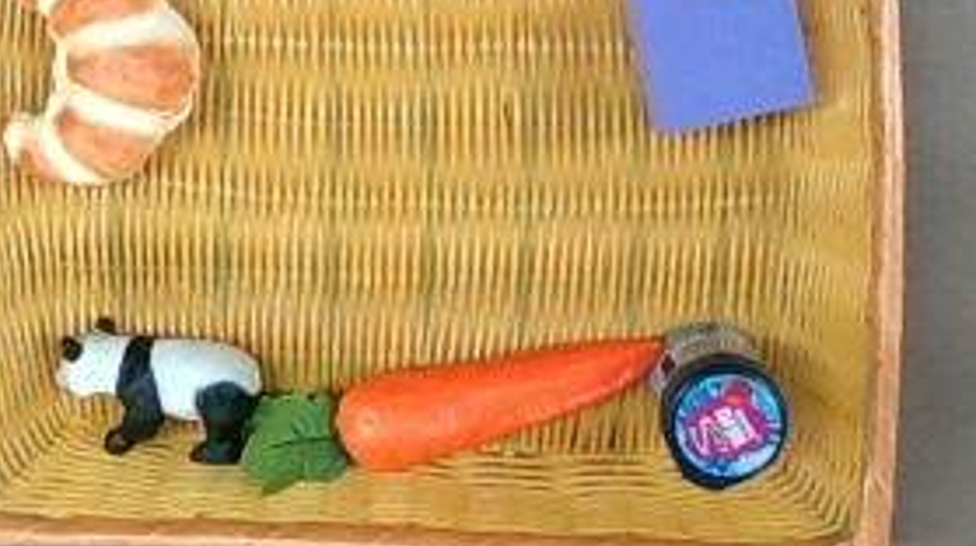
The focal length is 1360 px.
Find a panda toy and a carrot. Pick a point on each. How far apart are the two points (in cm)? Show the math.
Panda toy: at (204, 383), depth ≈ 58.0 cm
Carrot: at (407, 418), depth ≈ 57.8 cm
Gap across the image ≈ 8.8 cm
Depth gap = 58.0 - 57.8 = 0.2 cm
Total distance = sqrt(gap across the image^2 + depth gap^2) = sqrt(8.8^2 + 0.2^2) = 8.8 cm
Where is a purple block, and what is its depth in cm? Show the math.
Position in the image: (718, 43)
Edges: (636, 64), (800, 24)
Size in pixels = sqrt((800 - 636)^2 + (64 - 24)^2) = 169 px
Actual size ≈ 6.5 cm
Depth = focal length * actual size / size in pixels = 1360 * 6.5 / 169 = 52.3 cm
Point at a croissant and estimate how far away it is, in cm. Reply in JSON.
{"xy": [127, 50], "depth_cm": 55.4}
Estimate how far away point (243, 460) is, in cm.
58.0
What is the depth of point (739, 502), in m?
0.571
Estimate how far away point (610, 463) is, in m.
0.595
